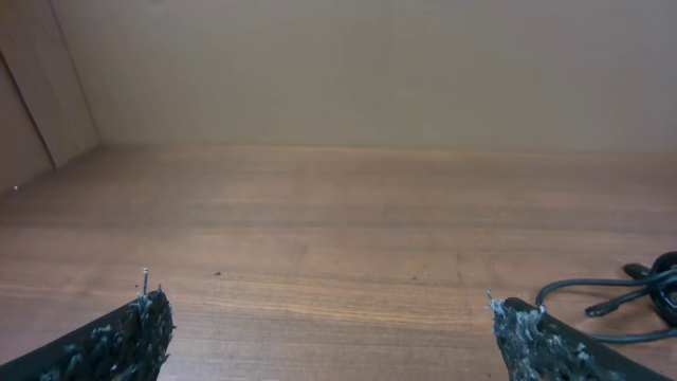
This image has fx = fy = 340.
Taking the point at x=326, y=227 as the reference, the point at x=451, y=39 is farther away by 4 inches.
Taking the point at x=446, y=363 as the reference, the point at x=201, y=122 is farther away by 15 inches.
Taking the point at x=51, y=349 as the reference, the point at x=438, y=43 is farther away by 19 inches.
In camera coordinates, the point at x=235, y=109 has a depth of 24 inches.
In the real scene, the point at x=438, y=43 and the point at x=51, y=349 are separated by 23 inches, point to point.
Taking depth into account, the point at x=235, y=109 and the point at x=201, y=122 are 3 inches apart.
